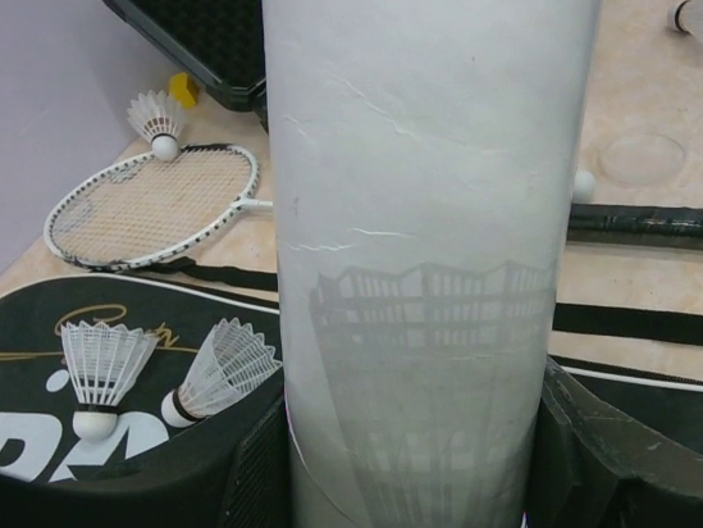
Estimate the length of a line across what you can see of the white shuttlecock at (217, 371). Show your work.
Physical size ~ 8.3 cm
Endpoints: (164, 417), (262, 334)
Size in the image = sqrt((262 - 164)**2 + (417 - 334)**2) = 128 px
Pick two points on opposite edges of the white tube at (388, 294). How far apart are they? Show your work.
Physical size ~ 4.6 cm
Endpoints: (281, 294), (553, 294)
Size in the image = 553 - 281 = 272 px
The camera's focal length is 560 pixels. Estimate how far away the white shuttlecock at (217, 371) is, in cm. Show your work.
Distance from the camera = focal length * physical size / size in the image = 560 * 8.3 / 128 = 36.3 cm
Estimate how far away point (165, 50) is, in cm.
57.5
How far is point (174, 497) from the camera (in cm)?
6.1
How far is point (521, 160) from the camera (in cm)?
8.2
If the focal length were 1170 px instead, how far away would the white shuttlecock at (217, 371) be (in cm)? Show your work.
Distance from the camera = focal length * physical size / size in the image = 1170 * 8.3 / 128 = 75.9 cm
